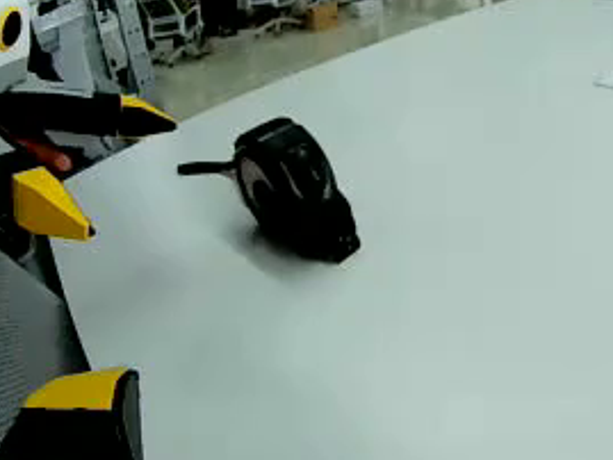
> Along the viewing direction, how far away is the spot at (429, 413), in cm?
21.4 cm
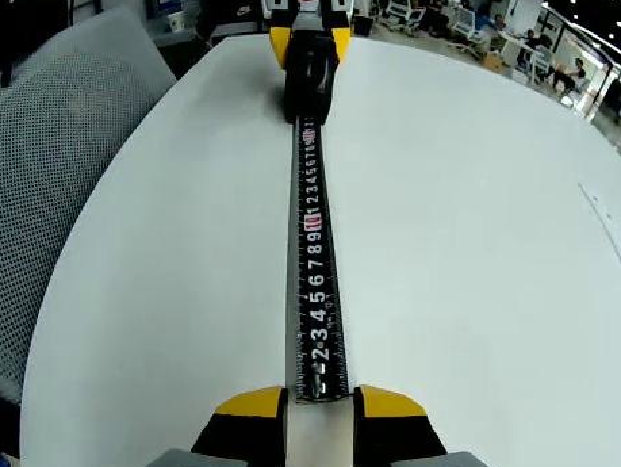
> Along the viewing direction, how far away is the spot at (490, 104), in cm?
37.5 cm
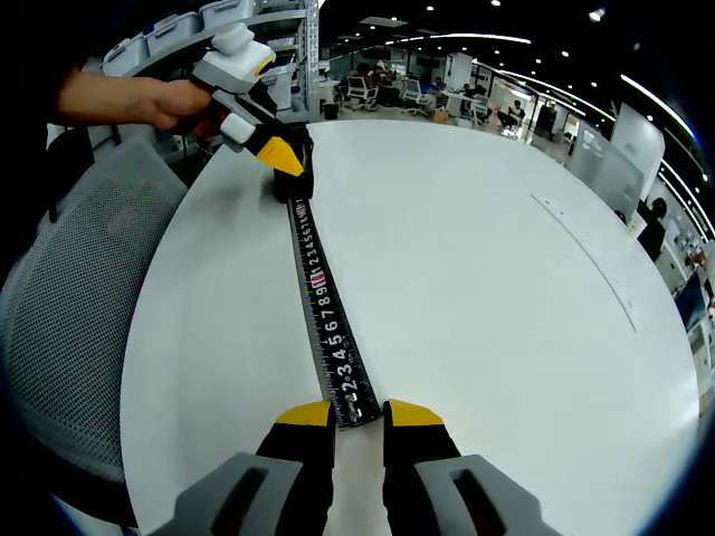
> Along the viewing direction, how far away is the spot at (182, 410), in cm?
11.3 cm
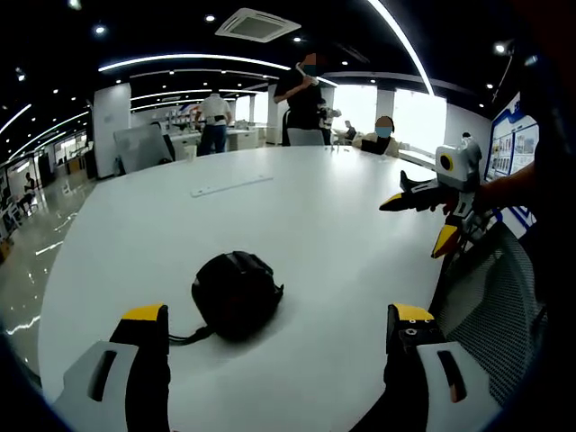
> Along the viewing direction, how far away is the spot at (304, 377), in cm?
14.6 cm
